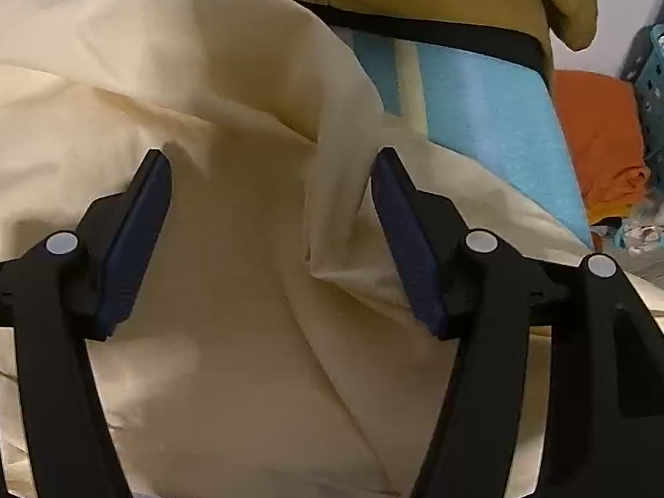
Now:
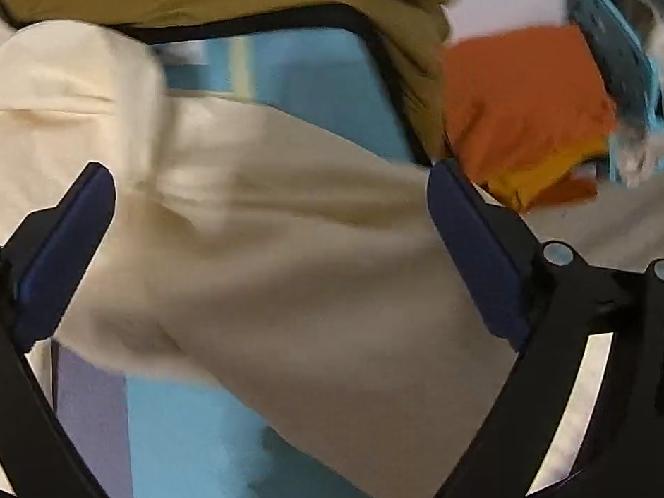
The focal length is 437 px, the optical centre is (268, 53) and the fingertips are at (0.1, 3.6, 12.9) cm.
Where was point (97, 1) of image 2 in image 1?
out of view
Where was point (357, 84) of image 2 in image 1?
[549, 145]
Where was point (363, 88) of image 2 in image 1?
[555, 151]
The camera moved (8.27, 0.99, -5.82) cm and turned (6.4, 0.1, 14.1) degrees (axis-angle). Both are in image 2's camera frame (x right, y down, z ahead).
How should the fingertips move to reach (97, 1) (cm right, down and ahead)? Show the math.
Match in image 1: out of view, so can't triangulate
Depth by eye ≈ 23.9 cm
Right of the camera ≈ -9.9 cm
Down from the camera ≈ -3.1 cm
From the fingertips = (right, down, depth) - fingertips = (-9.9, -3.1, 23.9) - (0.1, 3.6, 12.9) = (-10.0, -6.7, 11.0) cm
Is that point where the fingertips would close? no
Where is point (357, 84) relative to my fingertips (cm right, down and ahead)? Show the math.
Match in image 1: (549, 145)
Lens distortion: too large to triangulate
Depth by eye ≈ 19.4 cm
Right of the camera = (x - centre x) * depth / focal length = (357 - 268) * 19.4 / 437 = 4.0 cm
Down from the camera = (y - centre y) * depth / focal length = (84 - 53) * 19.4 / 437 = 1.4 cm
From the fingertips = (right, down, depth) - fingertips = (4.0, 1.4, 19.4) - (0.1, 3.6, 12.9) = (3.9, -2.2, 6.5) cm
Is that point where the fingertips would close? no
